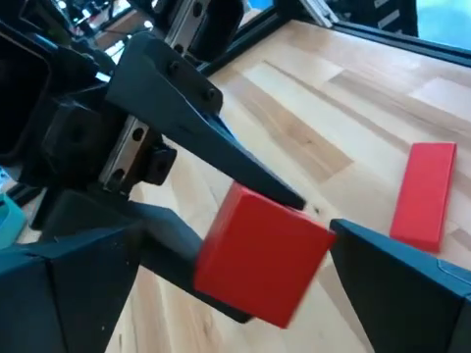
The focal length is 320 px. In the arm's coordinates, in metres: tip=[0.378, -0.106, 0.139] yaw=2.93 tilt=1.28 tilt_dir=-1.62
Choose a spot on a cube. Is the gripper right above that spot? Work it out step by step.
Cube: pixel (265, 256)
Spot straight below the gripper: (233, 235)
Error right in the image ≈ 0.012 m
Error up in the image ≈ -0.019 m
Image right, in the arm's axes = (cos(yaw), sin(yaw)) = (cos(2.93), sin(2.93)) = (-0.978, 0.210)
Image up, in the arm's axes = (-sin(yaw), cos(yaw)) = (-0.210, -0.978)
Move = error right × image right + error up × image up = 0.012 × (-0.978, 0.210) + (-0.019) × (-0.210, -0.978) = (-0.008, 0.021) m
Goal = tip + move = (0.378, -0.106) + (-0.008, 0.021) = (0.370, -0.085) m
Length of the move = √((-0.008)² + 0.021²) = 0.022 m
Lined up (within 0.02 m)? 0.022 ≥ 0.02, so no
